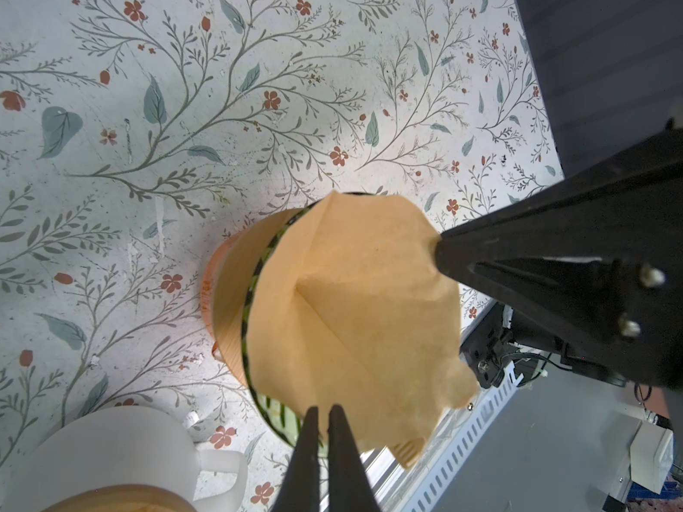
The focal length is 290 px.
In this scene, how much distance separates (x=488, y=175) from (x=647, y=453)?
67.8 cm

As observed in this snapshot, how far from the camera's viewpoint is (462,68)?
1.223ft

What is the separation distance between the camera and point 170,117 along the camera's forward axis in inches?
8.24

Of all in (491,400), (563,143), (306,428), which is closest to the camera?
(306,428)

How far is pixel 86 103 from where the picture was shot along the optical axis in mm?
184

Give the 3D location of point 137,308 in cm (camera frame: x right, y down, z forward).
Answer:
(-14.6, 3.5, 19.9)

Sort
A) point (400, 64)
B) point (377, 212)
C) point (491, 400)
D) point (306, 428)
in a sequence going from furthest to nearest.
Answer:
point (491, 400), point (400, 64), point (377, 212), point (306, 428)

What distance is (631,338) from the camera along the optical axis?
3.93 inches

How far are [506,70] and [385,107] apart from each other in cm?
22.8

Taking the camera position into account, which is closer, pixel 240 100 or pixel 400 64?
pixel 240 100

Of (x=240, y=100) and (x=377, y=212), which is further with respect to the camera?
(x=240, y=100)

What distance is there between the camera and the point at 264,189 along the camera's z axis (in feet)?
0.807

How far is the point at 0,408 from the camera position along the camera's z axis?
16.3cm

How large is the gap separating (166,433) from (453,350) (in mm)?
187

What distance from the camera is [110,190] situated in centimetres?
19.0

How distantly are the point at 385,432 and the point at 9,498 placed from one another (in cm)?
23.0

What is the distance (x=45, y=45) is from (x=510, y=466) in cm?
64.0

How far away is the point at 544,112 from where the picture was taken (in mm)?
468

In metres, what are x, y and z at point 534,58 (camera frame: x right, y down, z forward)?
(0.321, -0.309, 0.511)

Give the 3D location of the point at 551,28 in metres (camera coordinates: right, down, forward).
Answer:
(0.325, -0.331, 0.477)

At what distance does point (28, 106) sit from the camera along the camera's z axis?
169 millimetres

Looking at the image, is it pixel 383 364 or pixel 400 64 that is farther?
pixel 400 64

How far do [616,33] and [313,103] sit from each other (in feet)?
1.540
